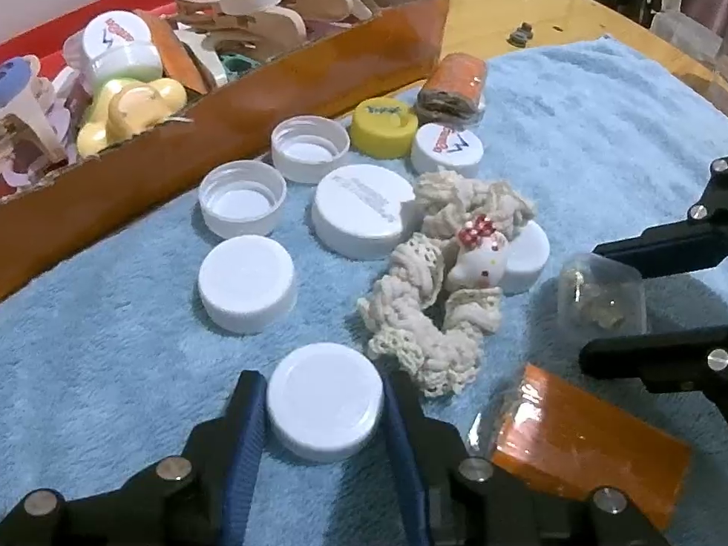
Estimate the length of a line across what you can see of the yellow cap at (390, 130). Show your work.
Real span ~ 2.8 cm
Opposite edges: (351, 117), (413, 138)
Apparent span = sqrt((413 - 351)**2 + (138 - 117)**2) = 65 px
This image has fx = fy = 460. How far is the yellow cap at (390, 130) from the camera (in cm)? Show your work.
Distance from the camera = focal length * real span / apparent span = 460 * 2.8 / 65 = 19.8 cm
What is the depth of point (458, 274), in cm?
12.8
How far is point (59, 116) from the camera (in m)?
0.170
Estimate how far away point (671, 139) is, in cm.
22.0
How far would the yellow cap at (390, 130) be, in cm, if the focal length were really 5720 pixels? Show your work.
Distance from the camera = focal length * real span / apparent span = 5720 * 2.8 / 65 = 246.4 cm
